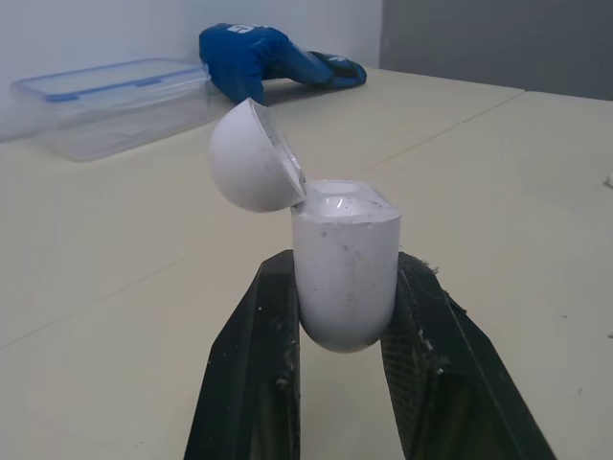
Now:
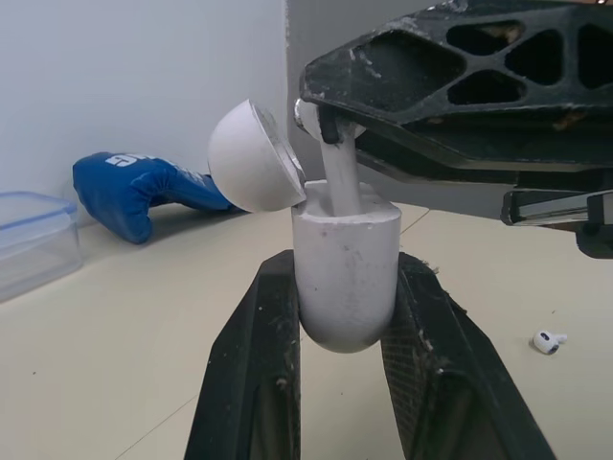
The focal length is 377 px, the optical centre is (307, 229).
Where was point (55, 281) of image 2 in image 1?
[194, 127]
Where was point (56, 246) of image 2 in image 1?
[193, 100]
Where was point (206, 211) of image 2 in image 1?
[309, 85]
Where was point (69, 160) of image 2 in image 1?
[196, 30]
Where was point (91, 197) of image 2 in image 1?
[213, 64]
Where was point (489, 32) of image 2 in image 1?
out of view
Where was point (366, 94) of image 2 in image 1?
out of view
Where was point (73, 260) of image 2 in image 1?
[205, 113]
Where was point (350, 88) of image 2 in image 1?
out of view
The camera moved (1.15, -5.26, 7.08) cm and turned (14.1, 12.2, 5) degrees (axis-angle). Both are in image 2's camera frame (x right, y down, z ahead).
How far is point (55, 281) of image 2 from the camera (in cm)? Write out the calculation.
Same point in image 1: (194, 127)
Lens distortion: small
Corrected for the turn = (194, 127) rotated by (-14.1, -12.2, -5) degrees = (99, 232)
Parallax in y = 232 - 281 = -49 px
Pixels from centre = 232 - 229 = 3 px
Depth = (focal length · move down - pixels from centre · move ahead) / parallax = (377 · (-5.26) - 3 · 7.08) / (-49) = (-1983.02 - 21.24) / (-49) = -2004.26 / (-49) = 40.9 cm
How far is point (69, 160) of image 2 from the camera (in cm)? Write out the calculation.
Same point in image 1: (196, 30)
Lens distortion: small
Corrected for the turn = (196, 30) rotated by (-14.1, -12.2, -5) degrees = (103, 138)
Parallax in x = 103 - 69 = 34 px
Pixels from centre = 103 - 307 = -204 px
Depth = (focal length · move right - pixels from centre · move ahead) / parallax = (377 · 1.15 - (-204) · 7.08) / 34 = (433.55 - (-1444.32)) / 34 = 1877.87 / 34 = 55.2 cm
